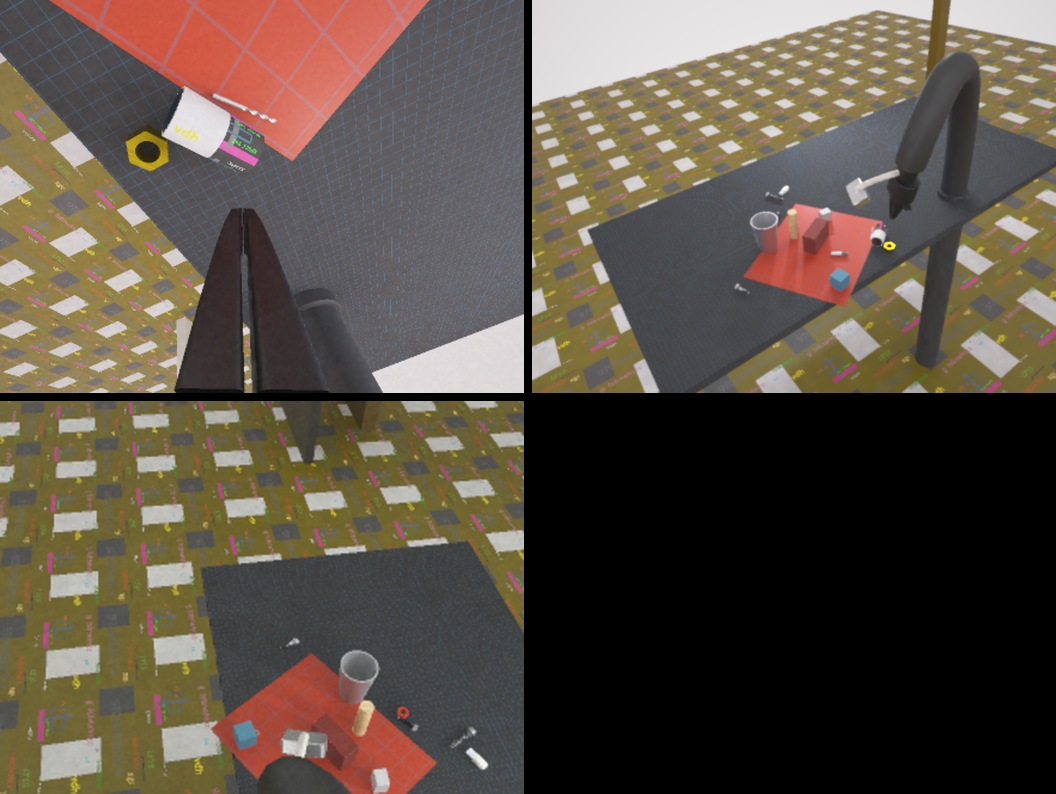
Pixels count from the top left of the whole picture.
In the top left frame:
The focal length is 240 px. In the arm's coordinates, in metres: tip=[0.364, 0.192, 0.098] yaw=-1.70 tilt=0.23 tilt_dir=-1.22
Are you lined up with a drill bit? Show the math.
Drill bit: at (241, 106)
Spot straight below the gripper: (225, 168)
Offset right in the picture ≈ 0.011 m
Offset up in the picture ≈ 0.050 m
Picture right, in the arm's axes = (cos(yaw), sin(yaw)) = (cos(-1.70), sin(-1.70)) = (-0.129, -0.992)
Picture up, in the arm's axes = (-sin(yaw), cos(yaw)) = (0.992, -0.129)
Move = offset right * picture right + offset up * picture up = 0.011 * (-0.129, -0.992) + 0.050 * (0.992, -0.129) = (0.048, -0.017) m
New position = tip + move = (0.364, 0.192) + (0.048, -0.017) = (0.412, 0.175) m
Distance to move = sqrt(0.048^2 + (-0.017)^2) = 0.051 m
Lined up (within 0.02 m)? 0.051 >= 0.02, so no
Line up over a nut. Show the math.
Nut: at (143, 157)
Spot straight below the gripper: (225, 168)
Offset right in the picture ≈ -0.061 m
Offset up in the picture ≈ 0.019 m
Picture right, in the arm's axes = (cos(yaw), sin(yaw)) = (cos(-1.70), sin(-1.70)) = (-0.129, -0.992)
Picture up, in the arm's axes = (-sin(yaw), cos(yaw)) = (0.992, -0.129)
Move = offset right * picture right + offset up * picture up = -0.061 * (-0.129, -0.992) + 0.019 * (0.992, -0.129) = (0.027, 0.058) m
New position = tip + move = (0.364, 0.192) + (0.027, 0.058) = (0.391, 0.250) m
Distance to move = sqrt(0.027^2 + 0.058^2) = 0.064 m
Lined up before the move (within 0.02 m)? 0.064 >= 0.02, so no
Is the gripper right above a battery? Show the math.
Battery: at (212, 131)
Spot straight below the gripper: (225, 168)
Offset right in the picture ≈ -0.014 m
Offset up in the picture ≈ 0.044 m
Picture right, in the arm's axes = (cos(yaw), sin(yaw)) = (cos(-1.70), sin(-1.70)) = (-0.129, -0.992)
Picture up, in the arm's axes = (-sin(yaw), cos(yaw)) = (0.992, -0.129)
Move = offset right * picture right + offset up * picture up = -0.014 * (-0.129, -0.992) + 0.044 * (0.992, -0.129) = (0.045, 0.008) m
New position = tip + move = (0.364, 0.192) + (0.045, 0.008) = (0.409, 0.200) m
Distance to move = sqrt(0.045^2 + 0.008^2) = 0.046 m
Lined up (within 0.02 m)? 0.046 >= 0.02, so no
